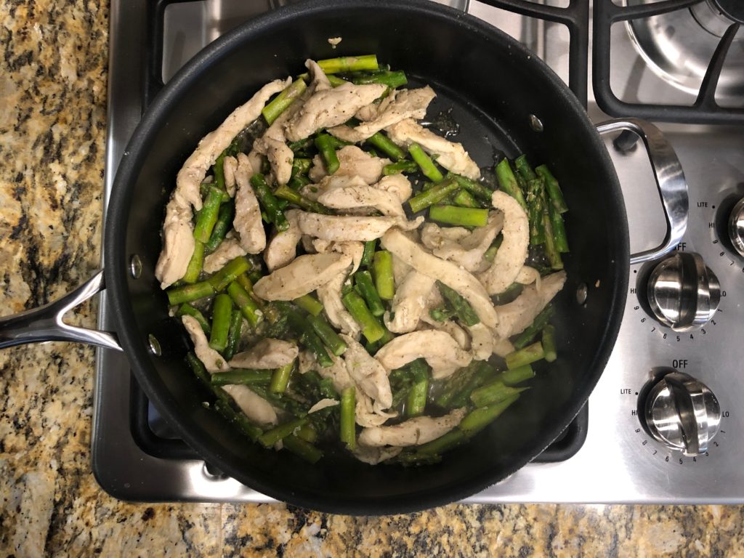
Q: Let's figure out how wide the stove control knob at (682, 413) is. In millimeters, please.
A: It's about 48 mm across.
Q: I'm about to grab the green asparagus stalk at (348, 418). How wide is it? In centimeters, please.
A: About 1.0 cm.
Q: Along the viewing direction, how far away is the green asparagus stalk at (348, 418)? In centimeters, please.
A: I'd say 49.1 cm.
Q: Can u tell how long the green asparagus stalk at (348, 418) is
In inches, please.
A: It's about 1.6 in long.
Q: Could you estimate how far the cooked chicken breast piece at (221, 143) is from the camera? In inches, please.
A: 19.3 in from the camera.
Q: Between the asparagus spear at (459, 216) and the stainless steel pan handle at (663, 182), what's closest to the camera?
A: The closer one is the stainless steel pan handle.
